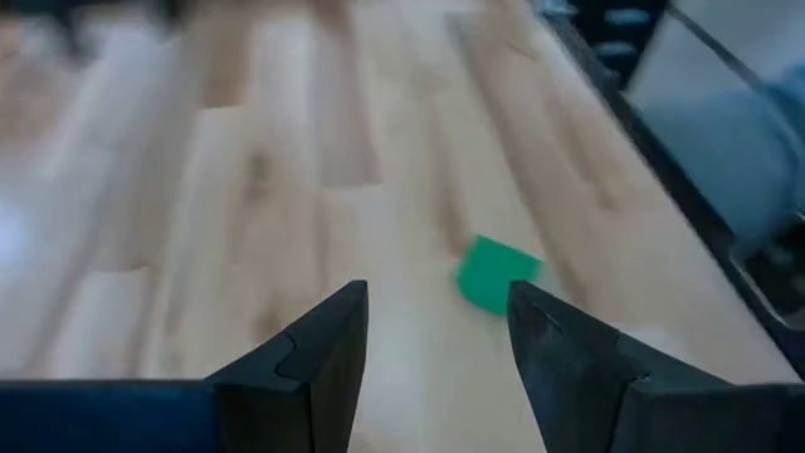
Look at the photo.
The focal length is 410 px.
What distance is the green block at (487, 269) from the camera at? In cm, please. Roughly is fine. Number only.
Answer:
21
